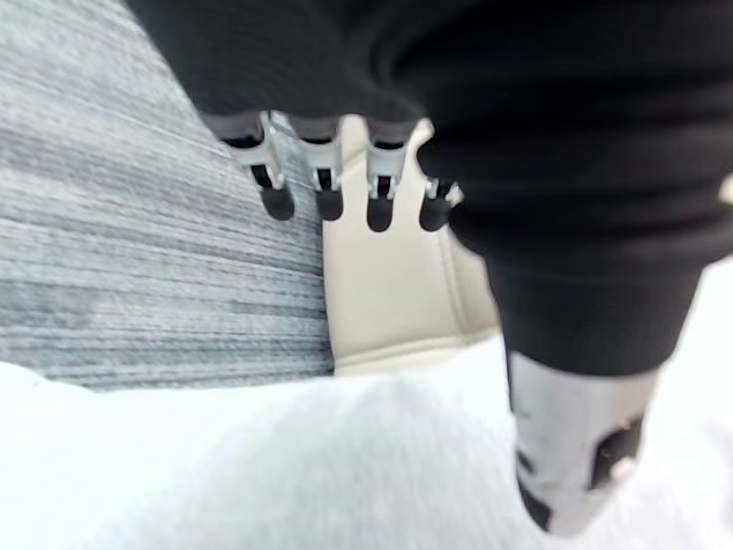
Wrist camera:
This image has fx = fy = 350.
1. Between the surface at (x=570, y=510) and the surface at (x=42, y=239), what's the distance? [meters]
0.361 m
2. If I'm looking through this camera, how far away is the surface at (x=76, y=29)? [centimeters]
33.0 cm
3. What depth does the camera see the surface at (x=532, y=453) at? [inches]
2.5 in
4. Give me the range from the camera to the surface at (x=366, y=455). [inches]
3.9 in
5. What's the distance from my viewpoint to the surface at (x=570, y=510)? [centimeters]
6.5 cm
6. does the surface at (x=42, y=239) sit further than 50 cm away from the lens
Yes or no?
No
